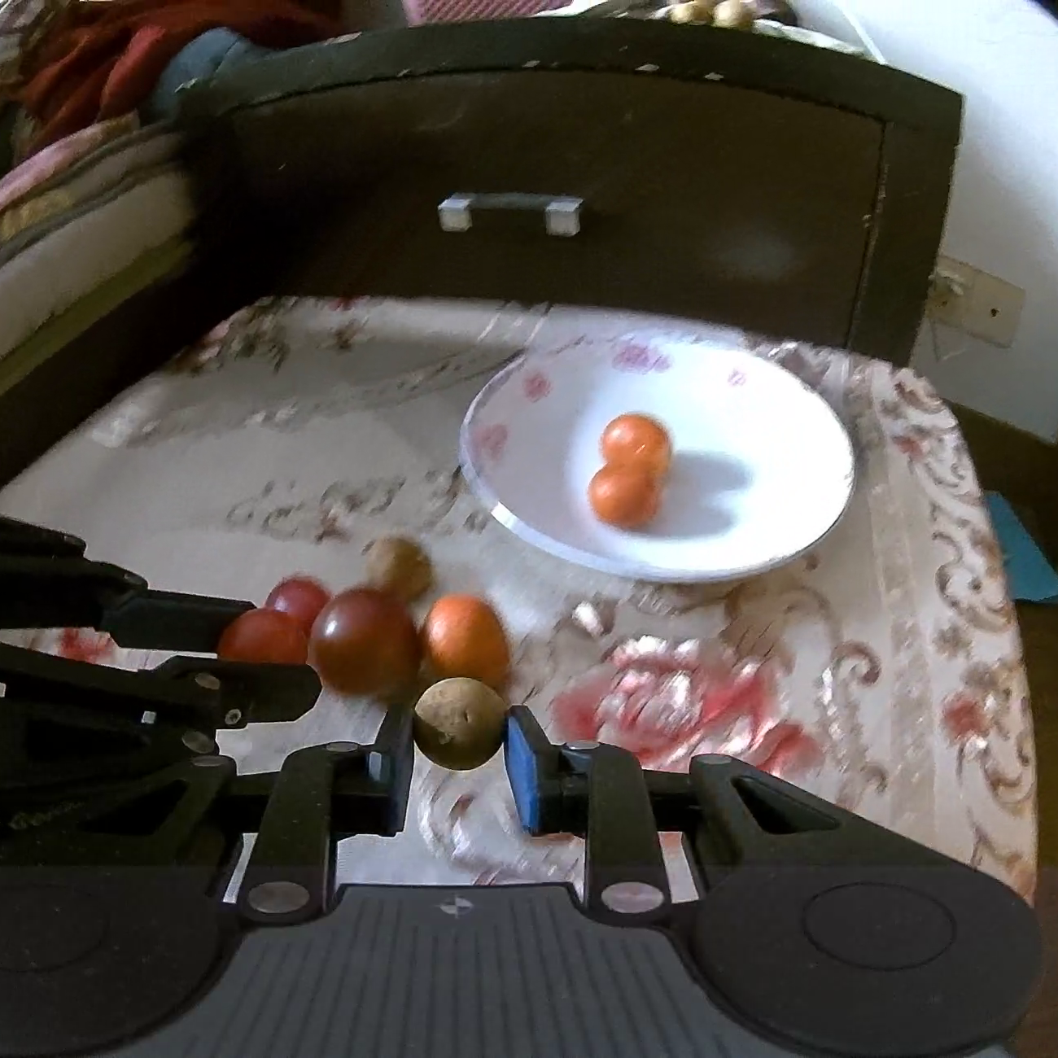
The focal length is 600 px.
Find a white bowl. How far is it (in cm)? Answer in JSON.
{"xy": [767, 391], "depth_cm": 28.2}
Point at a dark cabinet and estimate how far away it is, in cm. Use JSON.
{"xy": [701, 204], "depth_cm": 29.4}
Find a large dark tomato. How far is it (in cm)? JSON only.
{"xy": [364, 644], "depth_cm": 20.5}
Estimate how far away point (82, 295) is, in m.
0.36
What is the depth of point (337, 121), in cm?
32.9
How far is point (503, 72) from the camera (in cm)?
27.2
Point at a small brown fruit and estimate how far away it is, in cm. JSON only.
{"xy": [459, 721], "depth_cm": 13.8}
